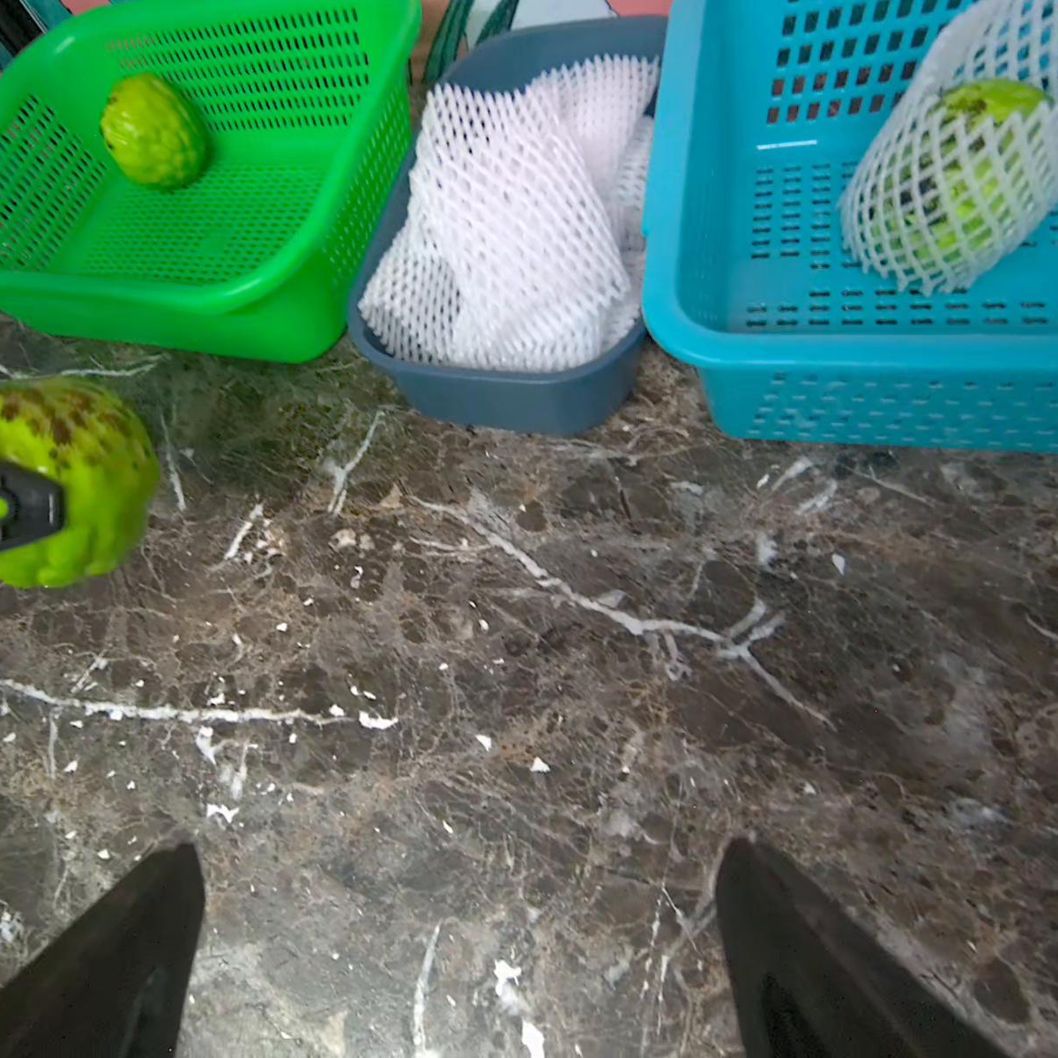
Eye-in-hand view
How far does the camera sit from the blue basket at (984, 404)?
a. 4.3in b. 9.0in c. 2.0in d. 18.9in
b.
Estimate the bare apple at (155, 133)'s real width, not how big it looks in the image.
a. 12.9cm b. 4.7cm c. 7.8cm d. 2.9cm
c.
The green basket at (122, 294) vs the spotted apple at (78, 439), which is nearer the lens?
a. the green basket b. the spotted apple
b.
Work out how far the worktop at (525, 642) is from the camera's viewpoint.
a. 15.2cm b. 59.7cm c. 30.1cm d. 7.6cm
c.
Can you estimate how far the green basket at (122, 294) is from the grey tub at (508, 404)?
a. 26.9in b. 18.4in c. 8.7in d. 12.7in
c.
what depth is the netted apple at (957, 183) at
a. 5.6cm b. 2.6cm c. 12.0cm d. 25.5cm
d.
